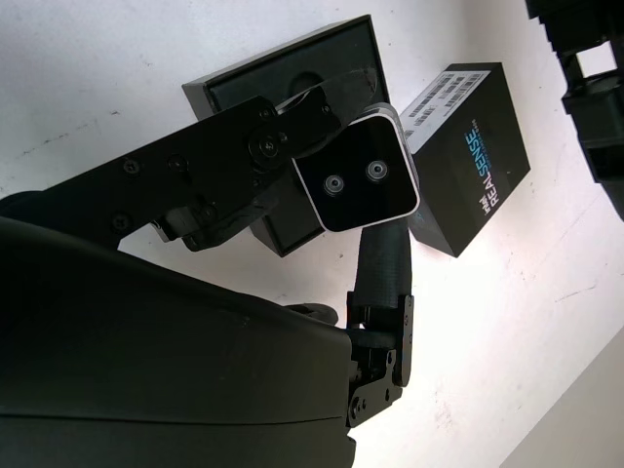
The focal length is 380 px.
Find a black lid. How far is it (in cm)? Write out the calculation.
Location: (467, 156)
Edge pixels: (459, 65), (473, 238)
Span in the image = √((473 - 459)² + (238 - 65)²) = 174 px
Actual span ≈ 11.7 cm
Distance = focal length · actual span / span in the image = 380 · 11.7 / 174 = 25.6 cm
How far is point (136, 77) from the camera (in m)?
0.169
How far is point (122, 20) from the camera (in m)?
0.160
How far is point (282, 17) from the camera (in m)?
0.193
